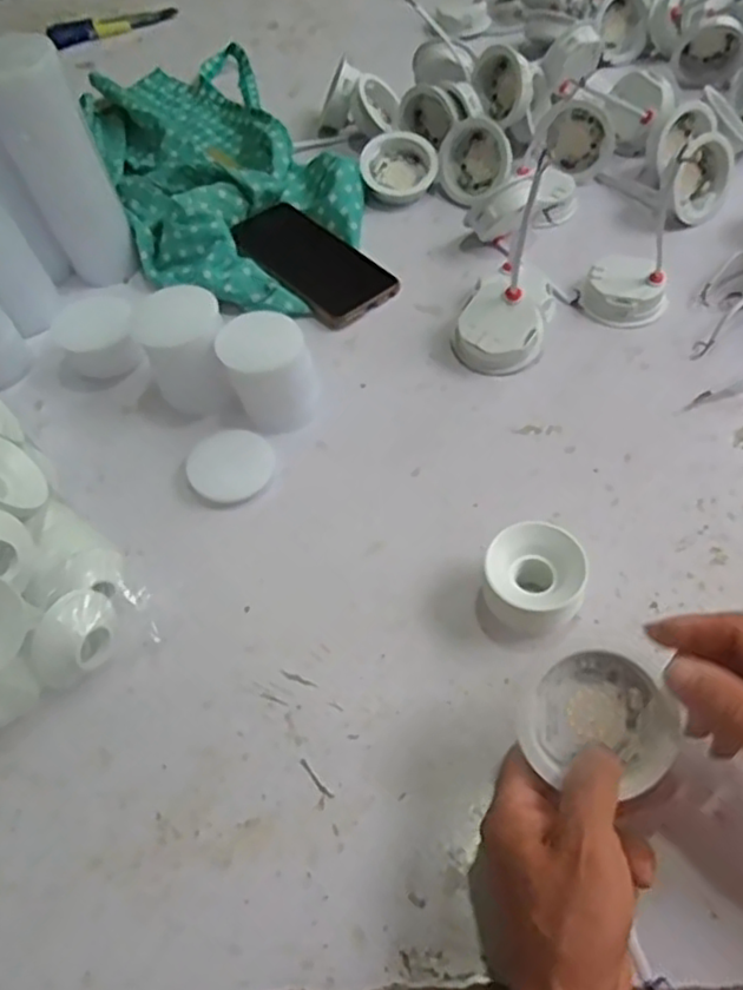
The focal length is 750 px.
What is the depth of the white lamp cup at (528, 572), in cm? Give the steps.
Opposite edges: (534, 521), (534, 636)
Physical size ≈ 6.8 cm
Size in pixels = 636 - 521 = 115 px
Distance = focal length * physical size / size in pixels = 750 * 6.8 / 115 = 44.3 cm
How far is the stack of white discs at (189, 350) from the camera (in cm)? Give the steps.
Opposite edges: (169, 287), (200, 416)
Physical size ≈ 9.6 cm
Size in pixels = sqrt((200 - 169)^2 + (416 - 287)^2) = 133 px
Distance = focal length * physical size / size in pixels = 750 * 9.6 / 133 = 54.1 cm
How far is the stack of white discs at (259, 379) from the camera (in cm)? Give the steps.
Opposite edges: (244, 313), (300, 427)
Physical size ≈ 9.1 cm
Size in pixels = sqrt((300 - 244)^2 + (427 - 313)^2) = 127 px
Distance = focal length * physical size / size in pixels = 750 * 9.1 / 127 = 53.7 cm
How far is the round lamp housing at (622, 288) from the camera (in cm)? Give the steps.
Opposite edges: (579, 292), (666, 292)
Physical size ≈ 7.0 cm
Size in pixels = 666 - 579 = 87 px
Distance = focal length * physical size / size in pixels = 750 * 7.0 / 87 = 60.3 cm
